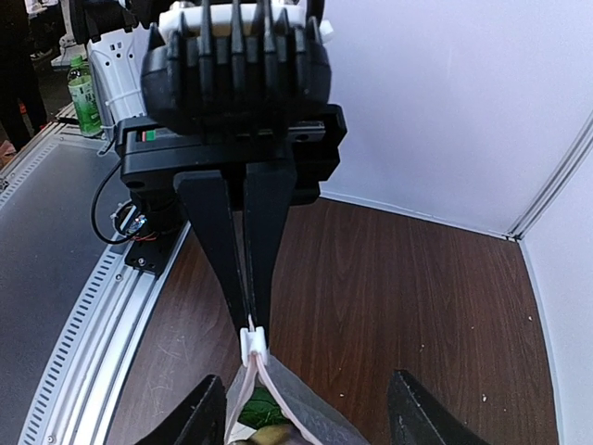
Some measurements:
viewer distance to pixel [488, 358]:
42.8 cm
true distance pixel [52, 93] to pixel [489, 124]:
342.5 cm
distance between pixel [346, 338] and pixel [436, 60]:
46.3 cm
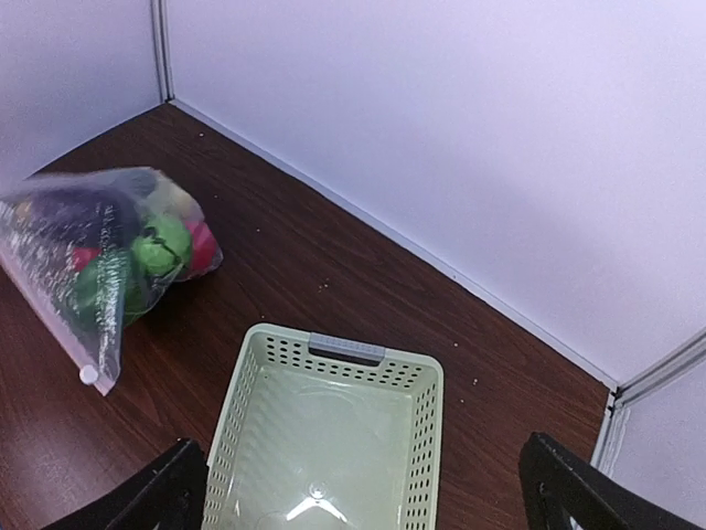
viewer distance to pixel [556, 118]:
37.3 cm
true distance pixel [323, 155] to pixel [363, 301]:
27.3 cm
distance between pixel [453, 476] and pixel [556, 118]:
43.6 cm
